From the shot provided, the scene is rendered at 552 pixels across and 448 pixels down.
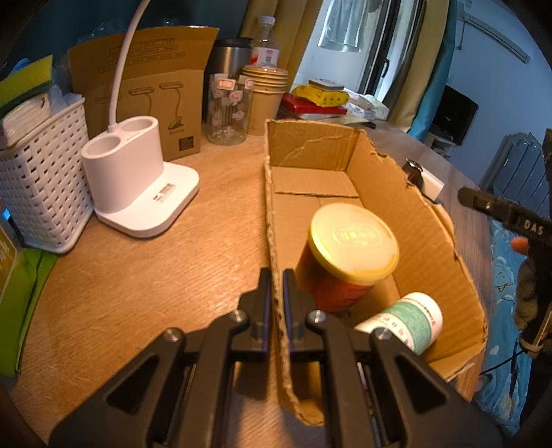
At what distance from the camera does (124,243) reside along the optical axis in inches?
5.92

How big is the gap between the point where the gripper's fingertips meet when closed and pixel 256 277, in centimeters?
3.0

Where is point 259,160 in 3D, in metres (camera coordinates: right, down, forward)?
(-0.020, -0.084, 0.277)

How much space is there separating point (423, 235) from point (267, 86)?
284 millimetres

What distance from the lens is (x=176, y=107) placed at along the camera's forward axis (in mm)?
204

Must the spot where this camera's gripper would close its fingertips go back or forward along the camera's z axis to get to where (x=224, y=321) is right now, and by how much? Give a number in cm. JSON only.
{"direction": "back", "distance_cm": 5.5}

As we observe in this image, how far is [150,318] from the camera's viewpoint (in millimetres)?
116

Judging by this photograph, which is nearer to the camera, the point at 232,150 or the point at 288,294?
the point at 288,294

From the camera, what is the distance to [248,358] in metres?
0.067

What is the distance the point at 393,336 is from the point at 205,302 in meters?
0.118

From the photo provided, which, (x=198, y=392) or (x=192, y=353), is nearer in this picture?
(x=198, y=392)

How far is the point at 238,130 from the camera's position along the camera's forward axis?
28.3cm

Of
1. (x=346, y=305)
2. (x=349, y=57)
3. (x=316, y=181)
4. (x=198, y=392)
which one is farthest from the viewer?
(x=349, y=57)

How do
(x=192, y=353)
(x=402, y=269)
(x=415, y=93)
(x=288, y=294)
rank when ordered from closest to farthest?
(x=192, y=353)
(x=288, y=294)
(x=402, y=269)
(x=415, y=93)

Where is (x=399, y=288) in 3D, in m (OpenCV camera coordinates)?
(0.110, 0.058, 0.155)

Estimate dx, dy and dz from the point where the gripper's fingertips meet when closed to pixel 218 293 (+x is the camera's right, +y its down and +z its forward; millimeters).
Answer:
(-39, 16, 11)

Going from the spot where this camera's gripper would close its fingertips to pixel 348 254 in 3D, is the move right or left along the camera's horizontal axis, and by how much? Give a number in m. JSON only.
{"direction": "right", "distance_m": 0.038}

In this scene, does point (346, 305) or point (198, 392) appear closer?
point (198, 392)

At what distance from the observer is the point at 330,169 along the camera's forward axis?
26.8cm

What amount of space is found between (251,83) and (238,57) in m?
0.084

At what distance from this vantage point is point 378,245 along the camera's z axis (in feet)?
0.356

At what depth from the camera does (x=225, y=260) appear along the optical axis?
0.162 metres

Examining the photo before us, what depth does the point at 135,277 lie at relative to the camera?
13.3 cm

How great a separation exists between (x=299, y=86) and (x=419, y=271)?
47.1cm

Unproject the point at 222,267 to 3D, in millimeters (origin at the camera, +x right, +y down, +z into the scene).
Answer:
(-40, 35, 157)

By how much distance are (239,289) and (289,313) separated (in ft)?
0.242

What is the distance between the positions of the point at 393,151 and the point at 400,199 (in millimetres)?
332
